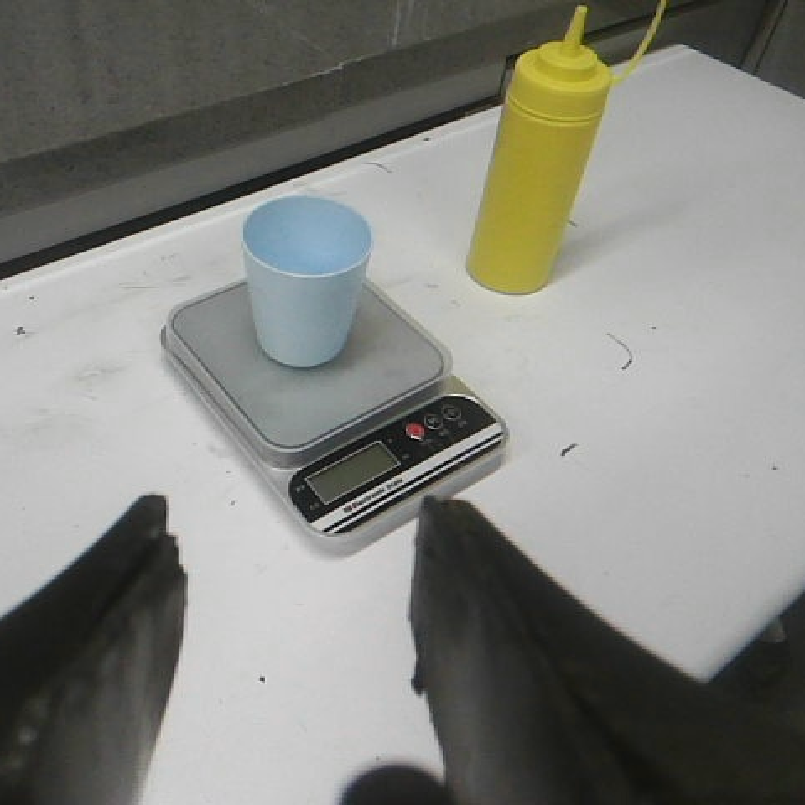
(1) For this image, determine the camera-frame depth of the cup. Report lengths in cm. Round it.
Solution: 50 cm.
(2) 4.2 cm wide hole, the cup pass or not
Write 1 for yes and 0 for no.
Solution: 0
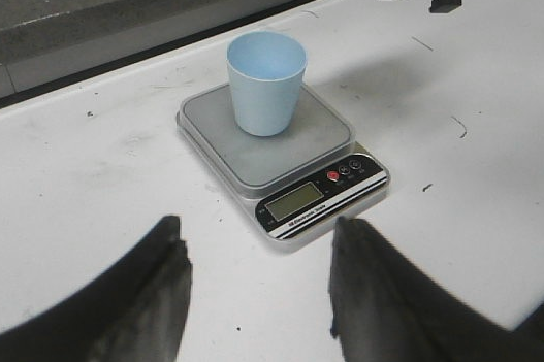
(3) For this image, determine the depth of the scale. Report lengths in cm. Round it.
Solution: 49 cm.
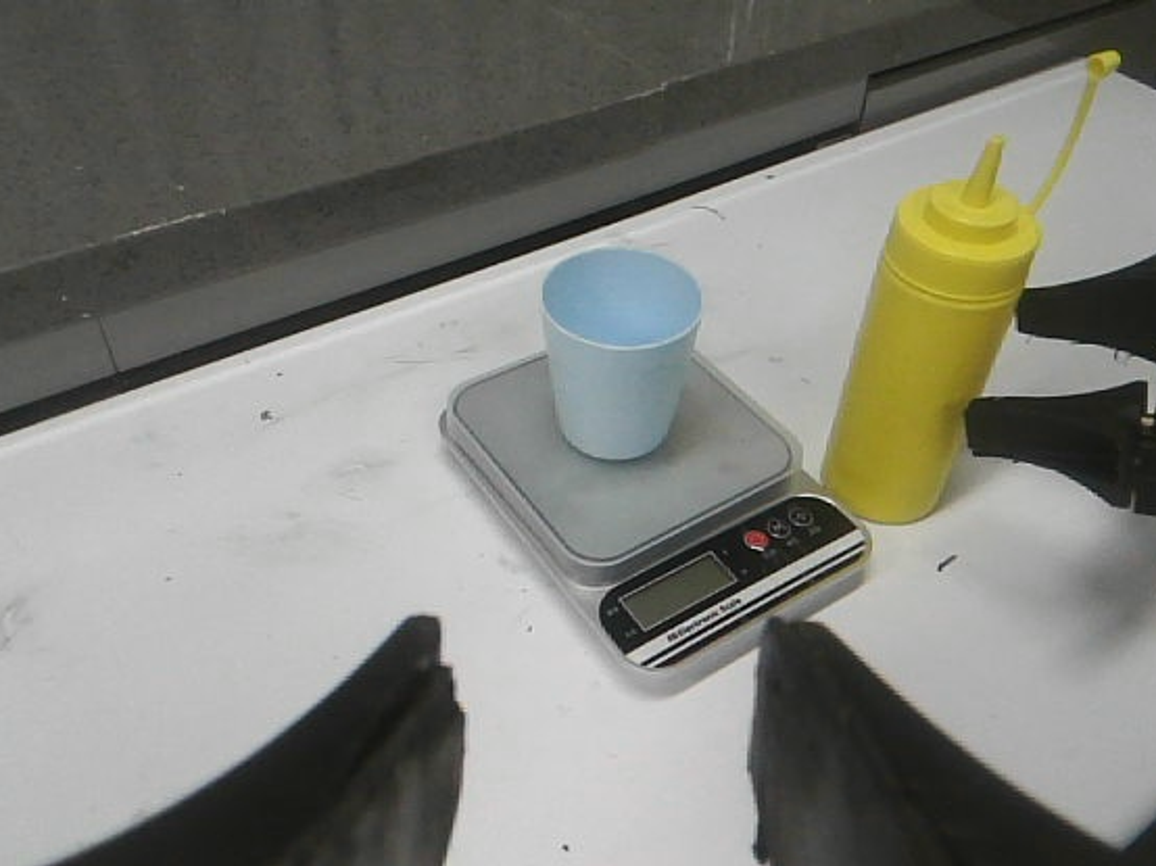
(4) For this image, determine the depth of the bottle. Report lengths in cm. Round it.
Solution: 42 cm.
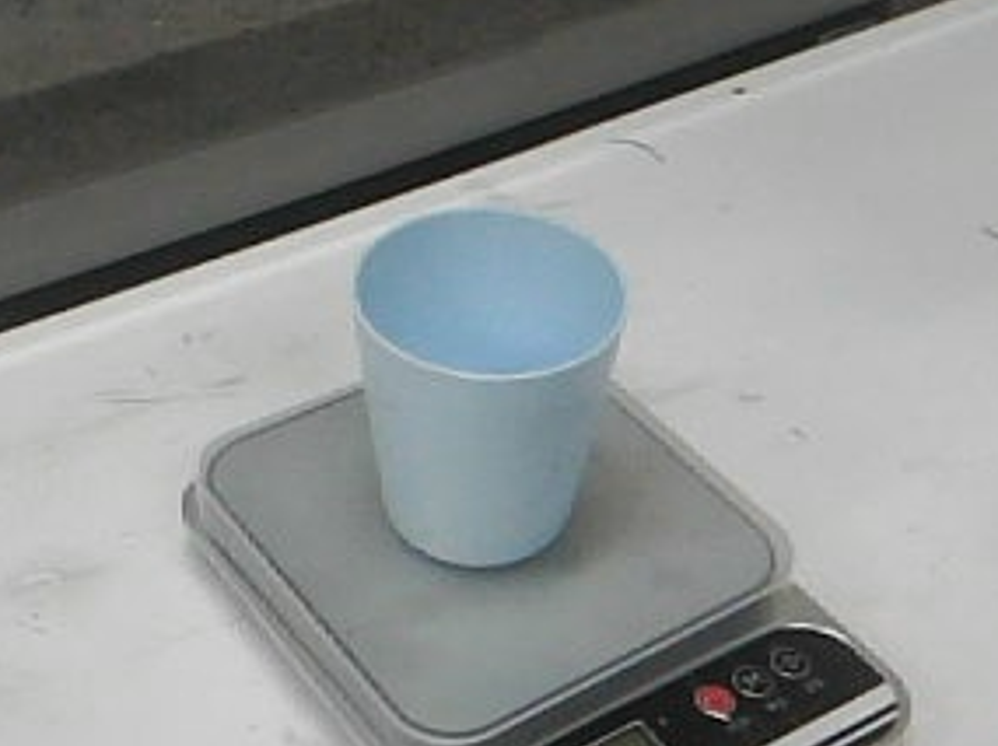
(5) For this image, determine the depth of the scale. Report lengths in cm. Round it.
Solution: 48 cm.
